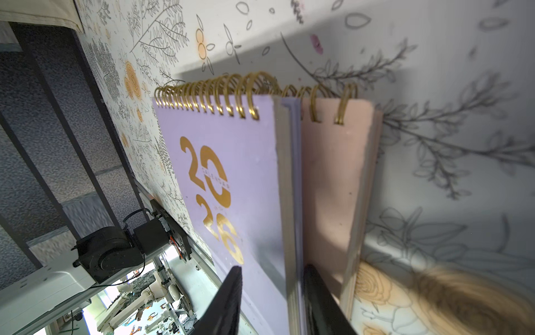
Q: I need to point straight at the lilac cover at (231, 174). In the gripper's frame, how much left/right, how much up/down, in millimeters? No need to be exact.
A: left 19; up 45
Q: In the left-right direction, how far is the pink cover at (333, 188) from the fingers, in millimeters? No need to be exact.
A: right 24
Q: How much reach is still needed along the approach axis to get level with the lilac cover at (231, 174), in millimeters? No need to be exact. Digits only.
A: 18
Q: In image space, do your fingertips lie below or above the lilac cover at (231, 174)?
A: below
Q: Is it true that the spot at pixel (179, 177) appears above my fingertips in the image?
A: yes
